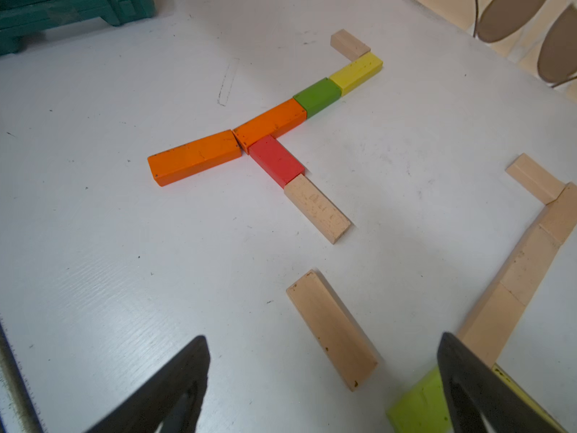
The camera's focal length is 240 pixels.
Measured from the fingertips, the green block seen at x=323, y=92 is 30.7 cm away.
Moving straight along its axis, the tool tip reaches the level of the red block seen at x=270, y=154 after 21.0 cm.
You point straight at the red block seen at x=270, y=154 after moving 5.5 cm left and 2.1 cm up.
In the comparison of the pale block seen at x=539, y=182 and the pale plain wooden plank seen at x=339, y=337, the gripper's nearest is the pale plain wooden plank.
